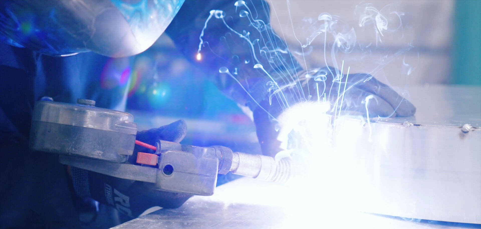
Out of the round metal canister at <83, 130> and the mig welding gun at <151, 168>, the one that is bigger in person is the mig welding gun.
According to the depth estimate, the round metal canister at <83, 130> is 33.9 cm from the camera.
